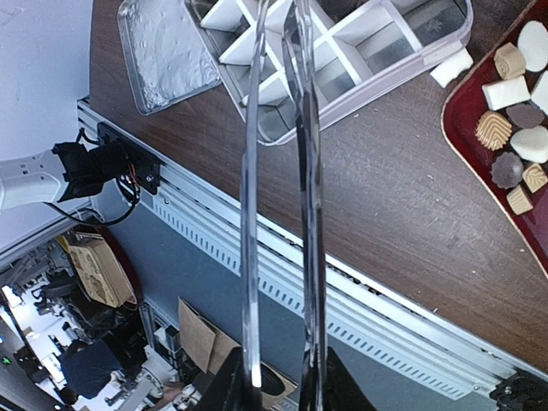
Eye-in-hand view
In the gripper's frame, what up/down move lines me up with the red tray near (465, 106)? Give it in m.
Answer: up: 0.081 metres
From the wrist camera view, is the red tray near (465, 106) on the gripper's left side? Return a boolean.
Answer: false
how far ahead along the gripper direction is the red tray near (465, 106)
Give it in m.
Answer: ~0.142 metres
